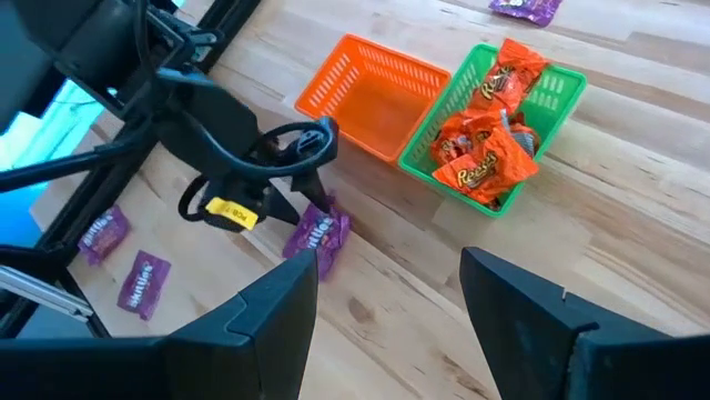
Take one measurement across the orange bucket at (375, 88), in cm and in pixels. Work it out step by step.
Real size ≈ 11.5 cm
Opposite edges: (346, 136), (395, 52)
Size in the image = √((395 - 346)² + (136 - 52)²) = 97 px
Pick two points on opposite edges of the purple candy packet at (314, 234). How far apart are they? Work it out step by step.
Real size ≈ 5.8 cm
Opposite edges: (297, 225), (339, 249)
Size in the image = √((339 - 297)² + (249 - 225)²) = 48 px
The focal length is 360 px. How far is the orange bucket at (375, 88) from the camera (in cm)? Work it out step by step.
Depth = focal length · real size / size in the image = 360 · 11.5 / 97 = 42.7 cm
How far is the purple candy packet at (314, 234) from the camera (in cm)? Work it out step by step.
Depth = focal length · real size / size in the image = 360 · 5.8 / 48 = 43.5 cm
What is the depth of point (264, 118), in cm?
52.0
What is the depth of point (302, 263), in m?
0.092
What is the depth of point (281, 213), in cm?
42.1
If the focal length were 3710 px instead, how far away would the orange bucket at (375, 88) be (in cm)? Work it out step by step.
Depth = focal length · real size / size in the image = 3710 · 11.5 / 97 = 439.8 cm
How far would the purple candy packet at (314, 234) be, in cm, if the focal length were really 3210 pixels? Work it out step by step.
Depth = focal length · real size / size in the image = 3210 · 5.8 / 48 = 387.9 cm
